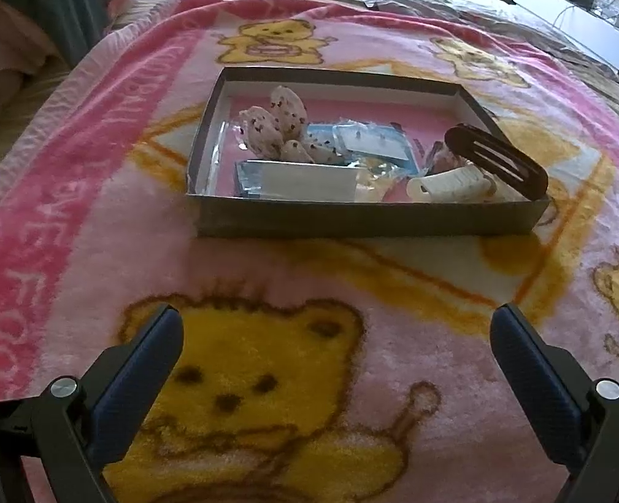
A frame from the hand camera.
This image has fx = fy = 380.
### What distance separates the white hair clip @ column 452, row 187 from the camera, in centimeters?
Around 27.9 cm.

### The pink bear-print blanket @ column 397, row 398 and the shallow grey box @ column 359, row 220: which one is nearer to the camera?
The pink bear-print blanket is nearer.

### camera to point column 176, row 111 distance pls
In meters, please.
0.396 m from the camera.

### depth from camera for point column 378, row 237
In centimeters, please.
29.1 cm or so.

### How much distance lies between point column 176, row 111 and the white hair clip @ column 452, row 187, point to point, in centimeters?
Approximately 31.2 cm.

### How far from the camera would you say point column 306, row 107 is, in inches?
It's roughly 16.1 in from the lens.

